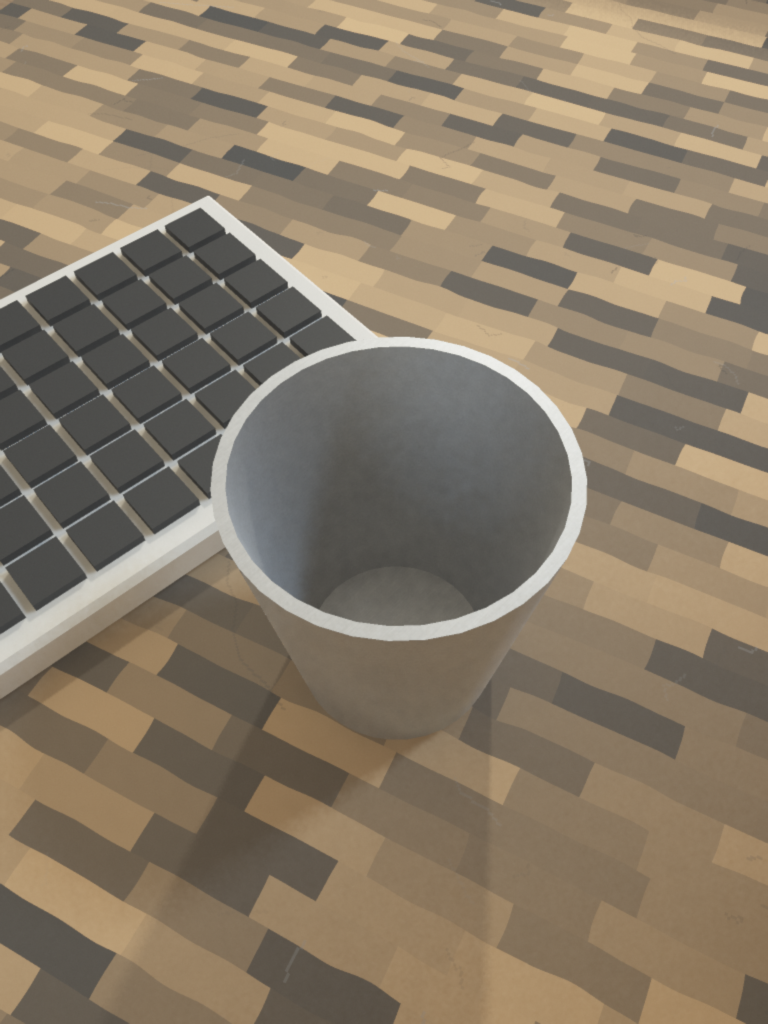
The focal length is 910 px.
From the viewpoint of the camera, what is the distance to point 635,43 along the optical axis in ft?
1.42

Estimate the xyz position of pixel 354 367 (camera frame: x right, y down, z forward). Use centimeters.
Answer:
(-0.7, -3.4, 21.1)

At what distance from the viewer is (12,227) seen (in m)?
0.36

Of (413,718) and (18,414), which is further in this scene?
(18,414)

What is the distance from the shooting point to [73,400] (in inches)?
11.29

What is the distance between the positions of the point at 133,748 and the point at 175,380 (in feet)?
0.39

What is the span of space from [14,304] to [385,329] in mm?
129

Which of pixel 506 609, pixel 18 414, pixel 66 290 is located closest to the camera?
pixel 506 609

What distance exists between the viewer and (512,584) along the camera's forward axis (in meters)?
0.23

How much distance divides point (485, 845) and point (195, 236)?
23.1 cm

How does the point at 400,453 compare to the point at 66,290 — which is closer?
the point at 400,453

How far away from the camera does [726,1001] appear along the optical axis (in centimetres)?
20.7

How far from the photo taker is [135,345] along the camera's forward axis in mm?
304

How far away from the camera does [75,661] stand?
0.26 m

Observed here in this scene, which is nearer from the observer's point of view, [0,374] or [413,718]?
[413,718]

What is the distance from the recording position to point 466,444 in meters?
0.22

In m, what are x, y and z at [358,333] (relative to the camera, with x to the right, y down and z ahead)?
(-0.009, -0.060, 0.307)

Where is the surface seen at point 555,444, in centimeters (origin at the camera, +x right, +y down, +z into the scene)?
(3.7, -1.5, 19.6)

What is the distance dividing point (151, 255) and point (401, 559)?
151 millimetres

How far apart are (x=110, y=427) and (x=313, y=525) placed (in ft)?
0.28

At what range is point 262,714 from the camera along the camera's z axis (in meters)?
0.25

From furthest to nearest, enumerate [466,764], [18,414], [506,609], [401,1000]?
[18,414], [466,764], [401,1000], [506,609]

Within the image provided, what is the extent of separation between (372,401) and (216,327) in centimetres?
11.0
